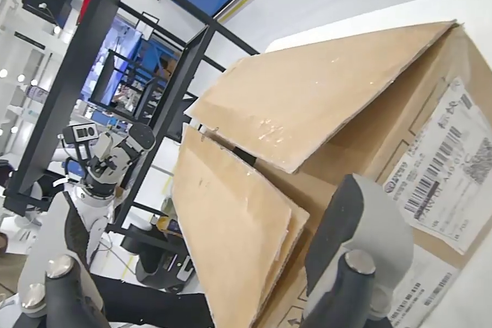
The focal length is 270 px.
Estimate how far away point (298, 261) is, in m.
0.155
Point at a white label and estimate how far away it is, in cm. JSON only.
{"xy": [450, 155], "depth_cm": 15.4}
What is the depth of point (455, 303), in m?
0.201
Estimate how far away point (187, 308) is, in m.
0.981
